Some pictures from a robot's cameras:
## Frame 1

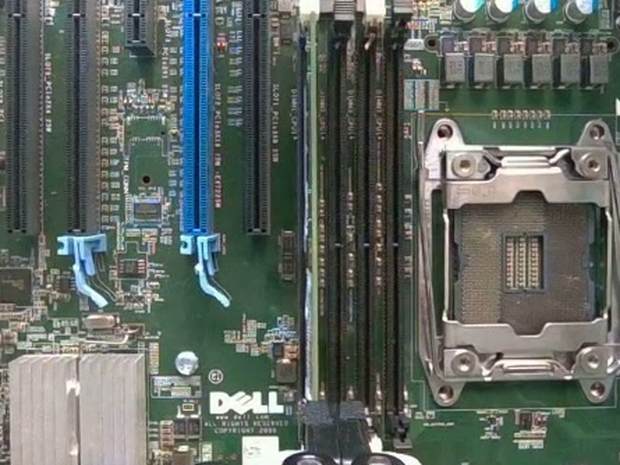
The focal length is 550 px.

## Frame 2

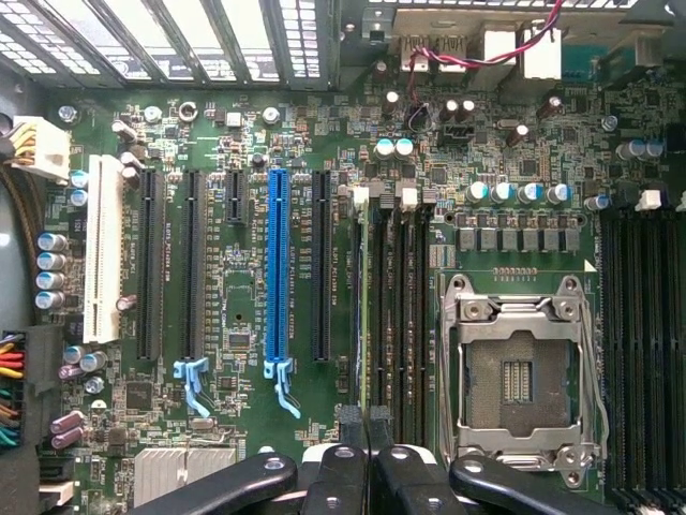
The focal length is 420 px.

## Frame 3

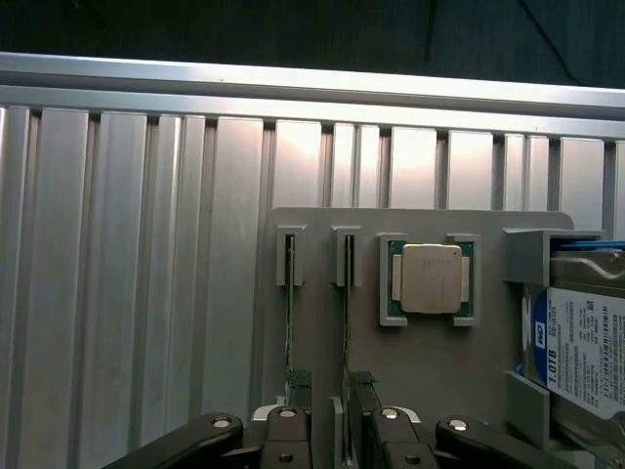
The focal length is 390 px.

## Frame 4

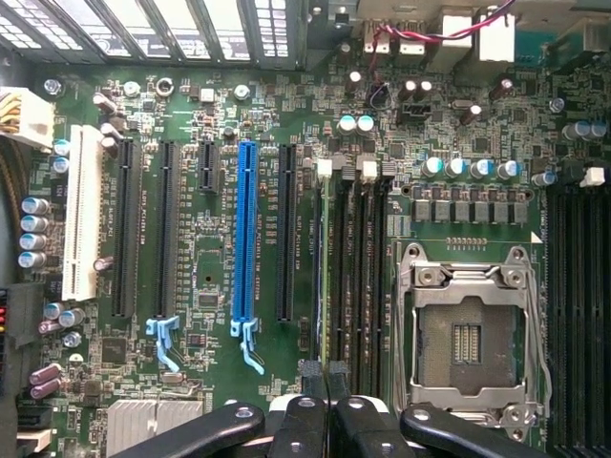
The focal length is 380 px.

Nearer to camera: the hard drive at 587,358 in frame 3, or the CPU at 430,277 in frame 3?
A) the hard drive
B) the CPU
A
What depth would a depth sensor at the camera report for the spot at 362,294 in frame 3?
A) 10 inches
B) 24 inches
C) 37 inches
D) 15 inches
A
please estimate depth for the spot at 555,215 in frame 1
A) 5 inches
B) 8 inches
B
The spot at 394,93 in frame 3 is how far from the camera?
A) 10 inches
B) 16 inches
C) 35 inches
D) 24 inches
A
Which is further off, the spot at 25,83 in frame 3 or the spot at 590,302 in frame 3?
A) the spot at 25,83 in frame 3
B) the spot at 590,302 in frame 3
A
